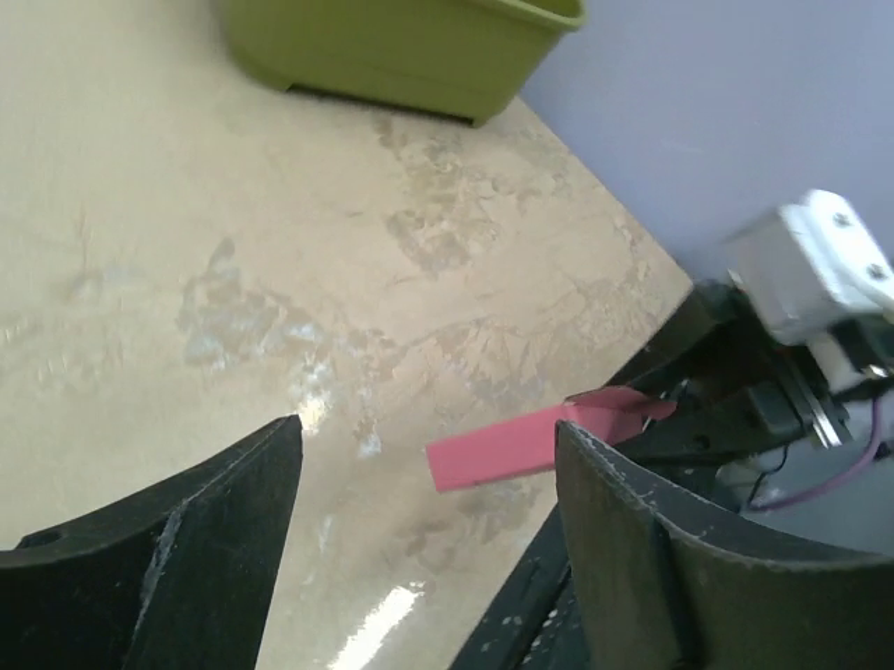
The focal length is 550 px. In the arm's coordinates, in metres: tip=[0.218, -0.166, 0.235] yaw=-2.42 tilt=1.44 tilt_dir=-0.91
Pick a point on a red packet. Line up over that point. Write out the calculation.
Red packet: at (517, 447)
Going straight down, the gripper lands at: (248, 572)
Gap right in the picture ~ 0.085 m
Gap up in the picture ~ 0.039 m
Picture right, in the arm's axes = (cos(yaw), sin(yaw)) = (cos(-2.42), sin(-2.42)) = (-0.751, -0.661)
Picture up, in the arm's axes = (-sin(yaw), cos(yaw)) = (0.661, -0.751)
Move = gap right * picture right + gap up * picture up = 0.085 * (-0.751, -0.661) + 0.039 * (0.661, -0.751) = (-0.038, -0.085) m
New position = tip + move = (0.218, -0.166) + (-0.038, -0.085) = (0.180, -0.251) m
Length of the move = sqrt((-0.038)**2 + (-0.085)**2) = 0.093 m
Lined up before the move (within 0.02 m)? 0.093 >= 0.02, so no
